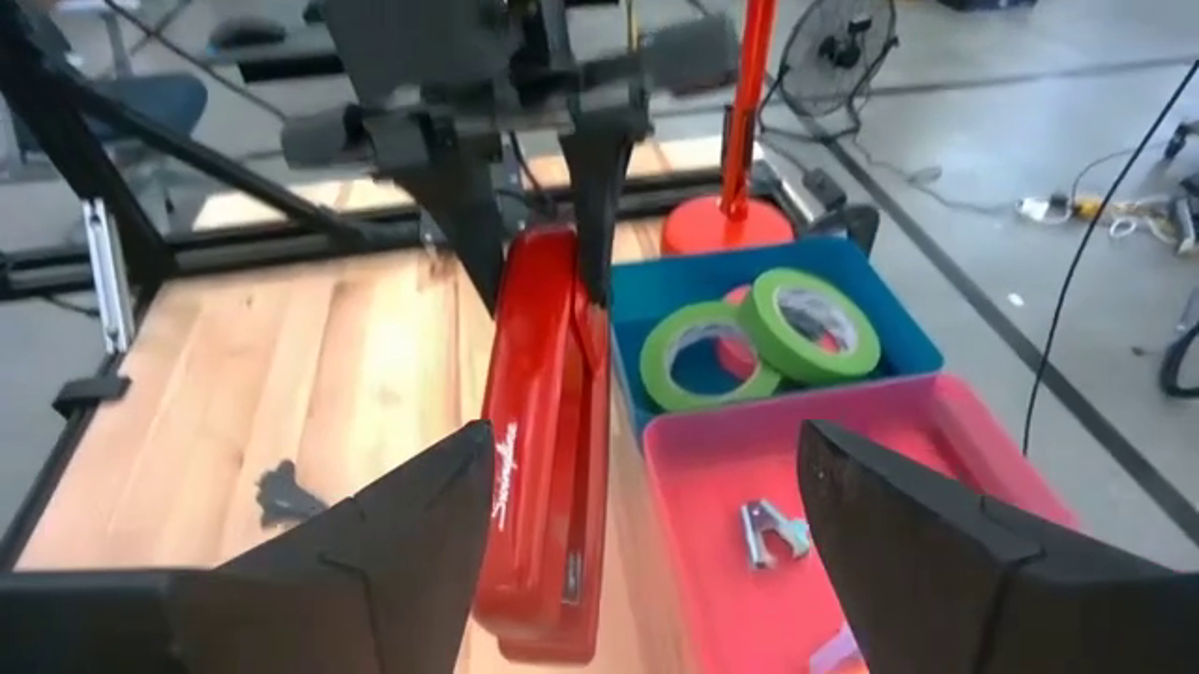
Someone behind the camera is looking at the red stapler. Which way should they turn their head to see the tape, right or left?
right

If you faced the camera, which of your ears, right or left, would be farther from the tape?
right

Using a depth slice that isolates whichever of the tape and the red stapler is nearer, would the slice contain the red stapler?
yes

